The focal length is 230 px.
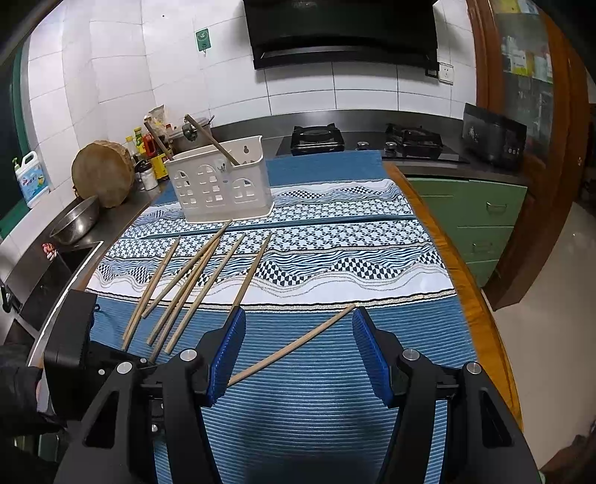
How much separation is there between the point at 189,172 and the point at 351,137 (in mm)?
792

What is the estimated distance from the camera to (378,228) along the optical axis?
359mm

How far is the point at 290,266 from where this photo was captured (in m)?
0.322

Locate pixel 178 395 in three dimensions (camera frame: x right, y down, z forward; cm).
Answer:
(-3.6, 4.3, 5.3)

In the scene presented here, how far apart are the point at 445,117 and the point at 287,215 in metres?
1.152

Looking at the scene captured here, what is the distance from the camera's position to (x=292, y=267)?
320 mm

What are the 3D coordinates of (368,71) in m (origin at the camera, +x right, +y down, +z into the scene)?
(0.348, -0.883, 0.815)

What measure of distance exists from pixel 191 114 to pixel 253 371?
1.288 meters

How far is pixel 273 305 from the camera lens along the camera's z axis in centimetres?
27.4

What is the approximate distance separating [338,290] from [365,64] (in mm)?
1121

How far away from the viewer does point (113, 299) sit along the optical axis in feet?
1.012

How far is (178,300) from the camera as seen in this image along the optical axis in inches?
11.60

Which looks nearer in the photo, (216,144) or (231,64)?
(216,144)

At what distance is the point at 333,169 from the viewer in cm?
55.0

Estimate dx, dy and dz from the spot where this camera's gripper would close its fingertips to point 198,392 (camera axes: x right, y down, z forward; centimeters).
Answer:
(-3.2, 0.8, -7.1)

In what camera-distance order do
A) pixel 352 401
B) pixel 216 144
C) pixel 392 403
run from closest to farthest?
pixel 392 403 → pixel 352 401 → pixel 216 144

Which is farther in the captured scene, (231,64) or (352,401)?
(231,64)

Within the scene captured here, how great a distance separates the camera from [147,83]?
2.616 ft

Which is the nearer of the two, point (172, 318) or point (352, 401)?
point (352, 401)

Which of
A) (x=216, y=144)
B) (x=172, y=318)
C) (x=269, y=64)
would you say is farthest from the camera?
(x=269, y=64)

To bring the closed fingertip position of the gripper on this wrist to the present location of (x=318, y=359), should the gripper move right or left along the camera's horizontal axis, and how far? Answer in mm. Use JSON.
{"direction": "right", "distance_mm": 21}

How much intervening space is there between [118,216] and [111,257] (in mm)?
355

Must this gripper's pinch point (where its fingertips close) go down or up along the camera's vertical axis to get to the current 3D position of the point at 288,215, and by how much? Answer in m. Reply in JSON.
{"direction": "up", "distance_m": 0.104}

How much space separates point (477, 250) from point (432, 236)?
0.780 meters

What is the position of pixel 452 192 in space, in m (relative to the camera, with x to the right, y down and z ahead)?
(0.553, -0.216, 0.660)

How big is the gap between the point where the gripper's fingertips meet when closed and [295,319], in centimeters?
13.3

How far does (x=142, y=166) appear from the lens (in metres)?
0.721
